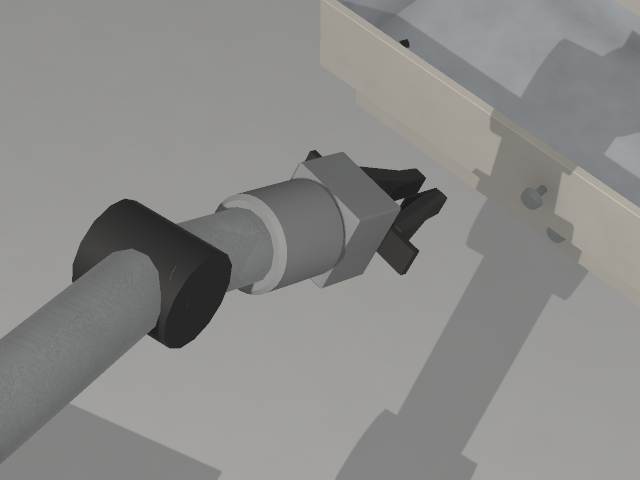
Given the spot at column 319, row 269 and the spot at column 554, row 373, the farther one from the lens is the spot at column 554, row 373.
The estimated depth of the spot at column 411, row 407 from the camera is 211 cm.
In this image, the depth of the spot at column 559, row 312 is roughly 220 cm.
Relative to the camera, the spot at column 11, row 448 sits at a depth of 69 cm.
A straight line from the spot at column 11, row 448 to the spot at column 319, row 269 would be 26 cm long.
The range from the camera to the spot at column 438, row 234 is 228 cm.
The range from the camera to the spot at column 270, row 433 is 208 cm.
